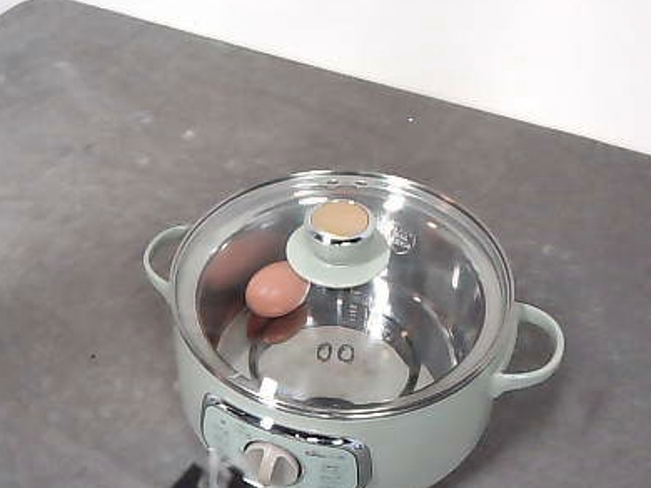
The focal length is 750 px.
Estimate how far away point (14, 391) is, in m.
0.66
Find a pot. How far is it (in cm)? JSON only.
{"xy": [349, 421], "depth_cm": 46.1}
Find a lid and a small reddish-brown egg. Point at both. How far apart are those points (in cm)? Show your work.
Lid: pixel (398, 321), depth ≈ 63.0 cm
Small reddish-brown egg: pixel (276, 291), depth ≈ 60.6 cm
Gap across the image ≈ 10.6 cm
Depth gap = 63.0 - 60.6 = 2.4 cm
Distance = √(gap across the image² + depth gap²) = √(10.6² + 2.4²) = 10.9 cm
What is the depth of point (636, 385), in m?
0.61
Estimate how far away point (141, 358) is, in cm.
67.2
